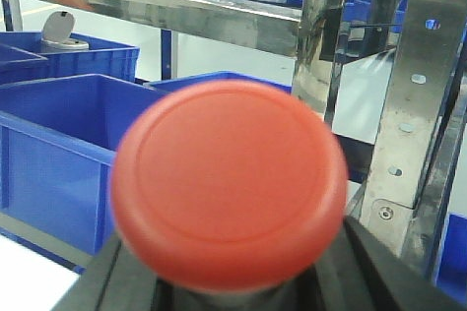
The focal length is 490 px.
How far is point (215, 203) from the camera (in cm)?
7.3
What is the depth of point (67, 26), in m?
1.435
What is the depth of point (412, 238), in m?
0.456
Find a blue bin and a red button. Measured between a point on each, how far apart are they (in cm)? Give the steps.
Blue bin: pixel (37, 141), depth ≈ 67.1 cm
Red button: pixel (231, 175), depth ≈ 7.6 cm
Difference in the image plane ≈ 27.0 cm
Depth difference = 67.1 − 7.6 = 59.5 cm
Straight-line distance = √(difference in the image plane² + depth difference²) = √(27.0² + 59.5²) = 65.3 cm
